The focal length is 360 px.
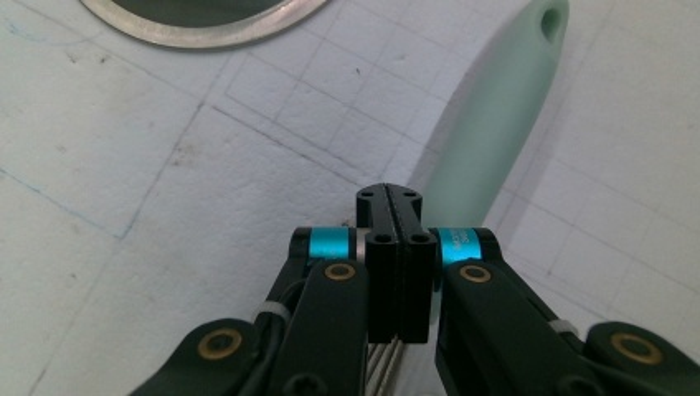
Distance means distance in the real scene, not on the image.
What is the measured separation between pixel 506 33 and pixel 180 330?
0.548ft

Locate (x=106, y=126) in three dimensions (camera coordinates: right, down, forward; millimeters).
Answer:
(-97, -29, 143)

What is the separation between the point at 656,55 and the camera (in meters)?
0.14

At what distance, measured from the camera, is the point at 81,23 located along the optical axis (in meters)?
0.15

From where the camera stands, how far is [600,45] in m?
0.14

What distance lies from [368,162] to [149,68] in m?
0.10

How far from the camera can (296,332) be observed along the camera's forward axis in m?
0.05

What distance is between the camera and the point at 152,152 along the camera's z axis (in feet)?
0.46

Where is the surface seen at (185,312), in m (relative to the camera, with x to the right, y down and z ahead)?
(-0.060, 0.043, 0.132)

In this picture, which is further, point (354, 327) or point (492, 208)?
point (492, 208)

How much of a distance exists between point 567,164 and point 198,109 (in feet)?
0.47

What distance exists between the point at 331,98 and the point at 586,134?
98mm

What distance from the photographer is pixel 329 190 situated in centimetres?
13.5

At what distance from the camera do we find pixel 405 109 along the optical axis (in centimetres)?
13.8

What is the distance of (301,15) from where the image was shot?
0.14 m

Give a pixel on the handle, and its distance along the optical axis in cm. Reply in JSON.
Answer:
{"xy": [494, 141], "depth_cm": 12.7}

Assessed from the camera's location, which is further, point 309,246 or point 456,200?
point 456,200
